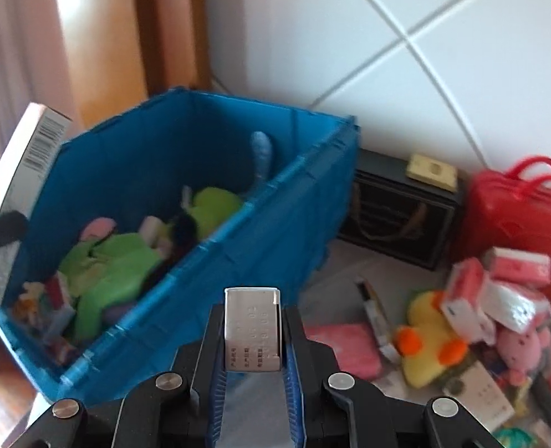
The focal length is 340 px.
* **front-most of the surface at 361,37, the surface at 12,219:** The surface at 12,219
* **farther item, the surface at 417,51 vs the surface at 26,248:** The surface at 417,51
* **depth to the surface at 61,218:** 51.7 cm
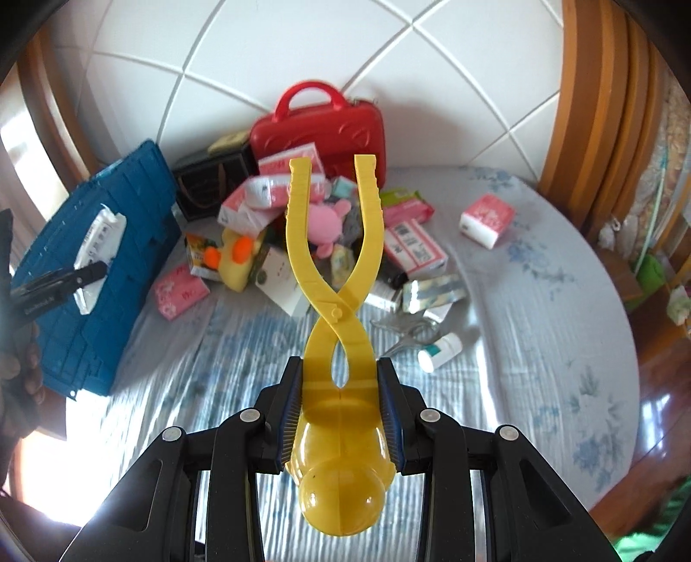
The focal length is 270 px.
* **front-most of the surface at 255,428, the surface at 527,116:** The surface at 255,428
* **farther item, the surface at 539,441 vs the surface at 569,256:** The surface at 569,256
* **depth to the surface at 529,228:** 52.8 cm
